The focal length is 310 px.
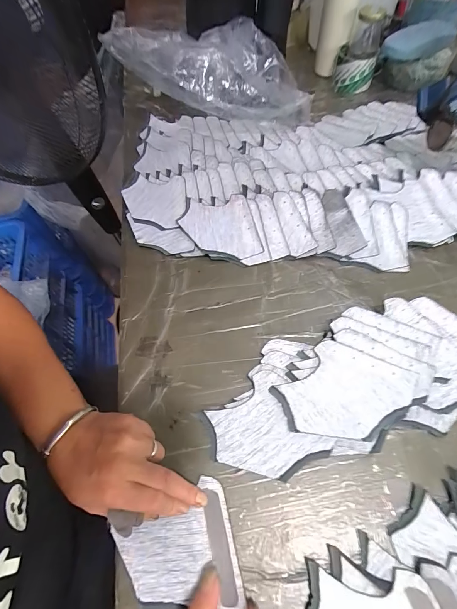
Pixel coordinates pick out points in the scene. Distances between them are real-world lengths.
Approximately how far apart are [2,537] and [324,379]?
294mm

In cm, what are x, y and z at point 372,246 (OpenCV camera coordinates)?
(20.2, -8.1, 43.1)

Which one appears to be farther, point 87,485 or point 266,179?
point 266,179

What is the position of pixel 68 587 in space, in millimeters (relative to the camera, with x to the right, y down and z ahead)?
(-149, 264, 286)

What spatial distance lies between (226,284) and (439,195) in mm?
338

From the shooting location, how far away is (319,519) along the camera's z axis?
28.5 cm

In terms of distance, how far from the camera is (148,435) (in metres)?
0.299

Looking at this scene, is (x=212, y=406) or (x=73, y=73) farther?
(x=73, y=73)

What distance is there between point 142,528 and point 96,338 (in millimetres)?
904

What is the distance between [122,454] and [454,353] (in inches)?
14.13

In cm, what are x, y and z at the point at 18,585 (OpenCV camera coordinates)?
(-15.1, 20.2, 22.1)

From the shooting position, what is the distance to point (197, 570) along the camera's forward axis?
0.268 meters

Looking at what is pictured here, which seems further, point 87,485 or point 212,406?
point 212,406

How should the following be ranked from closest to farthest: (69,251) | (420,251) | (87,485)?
(87,485), (420,251), (69,251)

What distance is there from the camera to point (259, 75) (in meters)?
0.567

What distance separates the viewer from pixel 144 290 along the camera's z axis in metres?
0.427

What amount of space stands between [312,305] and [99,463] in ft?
0.965

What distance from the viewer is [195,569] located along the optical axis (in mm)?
269

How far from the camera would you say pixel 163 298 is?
41.8 centimetres

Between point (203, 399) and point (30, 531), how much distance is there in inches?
7.05

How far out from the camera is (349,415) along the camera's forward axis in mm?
309

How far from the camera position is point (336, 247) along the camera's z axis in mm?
433

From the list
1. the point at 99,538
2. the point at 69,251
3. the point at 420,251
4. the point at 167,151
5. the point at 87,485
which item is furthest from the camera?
the point at 69,251
